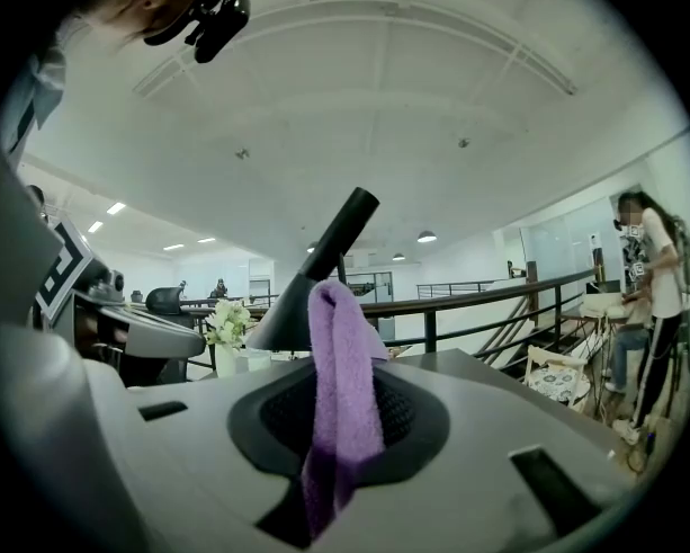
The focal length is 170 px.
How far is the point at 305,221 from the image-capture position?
16.800 feet

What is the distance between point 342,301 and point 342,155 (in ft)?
12.01

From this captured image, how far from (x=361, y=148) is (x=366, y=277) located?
18.443 ft

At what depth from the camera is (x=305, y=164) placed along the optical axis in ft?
9.64

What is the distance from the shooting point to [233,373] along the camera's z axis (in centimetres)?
53.5

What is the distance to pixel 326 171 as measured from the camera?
10.622 ft

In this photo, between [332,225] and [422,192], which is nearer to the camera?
[332,225]

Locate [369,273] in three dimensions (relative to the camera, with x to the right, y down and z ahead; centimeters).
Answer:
(113.2, -15.2, 770.0)

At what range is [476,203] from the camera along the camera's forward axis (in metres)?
3.53

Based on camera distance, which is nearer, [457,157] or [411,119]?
[411,119]

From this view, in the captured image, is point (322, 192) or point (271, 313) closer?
point (271, 313)

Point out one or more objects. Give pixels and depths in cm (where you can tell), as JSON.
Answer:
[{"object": "cloth", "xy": [342, 323], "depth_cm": 8.6}, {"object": "person", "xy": [644, 294]}, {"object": "shade", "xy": [287, 321], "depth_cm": 23.0}]

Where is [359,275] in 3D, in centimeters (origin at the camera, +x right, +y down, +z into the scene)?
(67.2, -5.0, 776.1)

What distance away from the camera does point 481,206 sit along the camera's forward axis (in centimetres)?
343.6

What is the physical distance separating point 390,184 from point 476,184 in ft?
7.31

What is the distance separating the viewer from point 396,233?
6.41 m

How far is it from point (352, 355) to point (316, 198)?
4.59 metres

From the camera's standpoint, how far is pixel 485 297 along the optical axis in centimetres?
91.0
